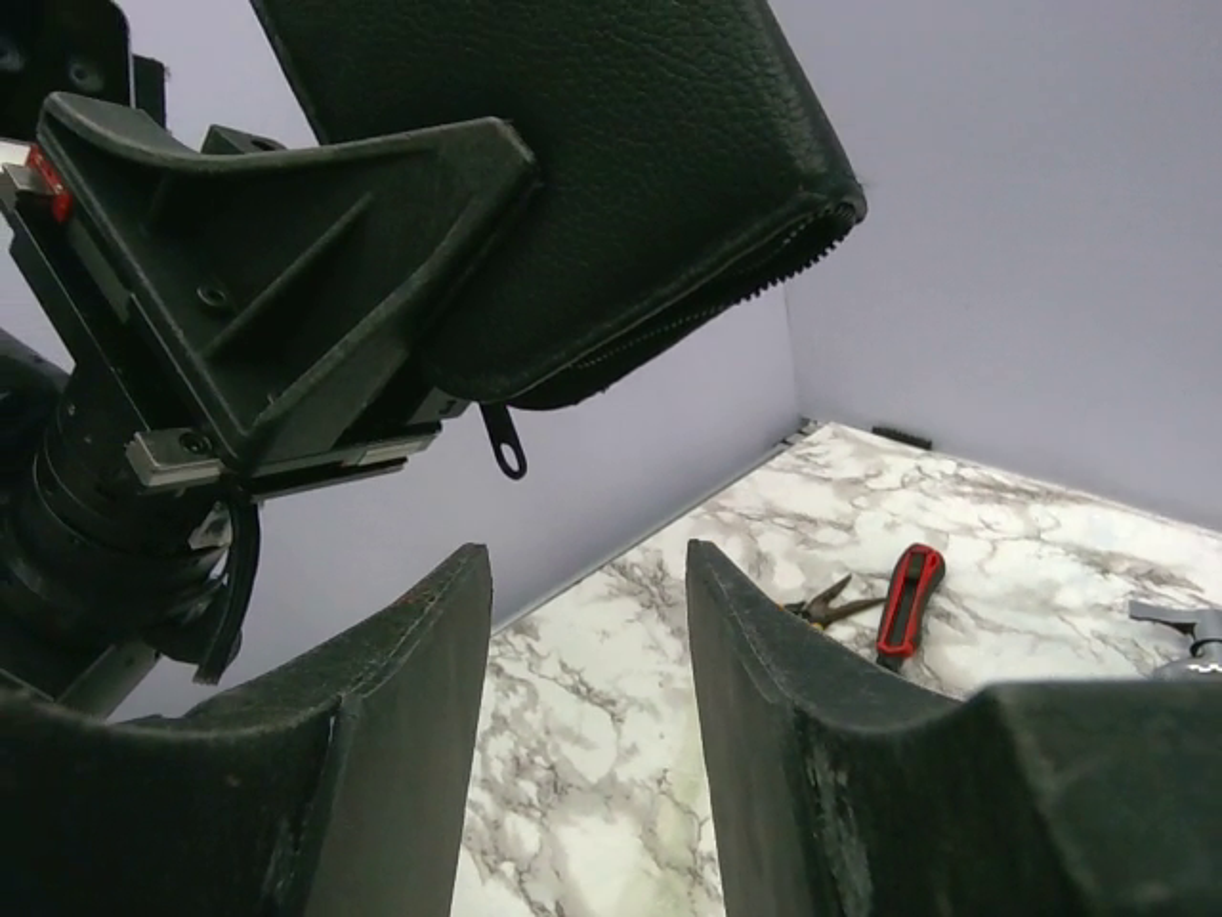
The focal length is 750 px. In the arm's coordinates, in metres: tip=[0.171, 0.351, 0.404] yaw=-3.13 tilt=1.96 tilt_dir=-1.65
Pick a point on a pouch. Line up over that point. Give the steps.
Pouch: pixel (697, 172)
Spot straight below the gripper: (585, 561)
Gap right in the picture ≈ 0.033 m
Gap up in the picture ≈ -0.002 m
Picture right, in the arm's axes = (cos(yaw), sin(yaw)) = (cos(-3.13), sin(-3.13)) = (-1.000, -0.012)
Picture up, in the arm's axes = (-sin(yaw), cos(yaw)) = (0.012, -1.000)
Move = gap right · picture right + gap up · picture up = 0.033 · (-1.000, -0.012) + (-0.002) · (0.012, -1.000) = (-0.033, 0.002) m
Goal = tip + move = (0.171, 0.351) + (-0.033, 0.002) = (0.138, 0.353) m
Length of the move = √((-0.033)² + 0.002²) = 0.033 m
Lined up before the move (within 0.02 m)? 0.033 ≥ 0.02, so no
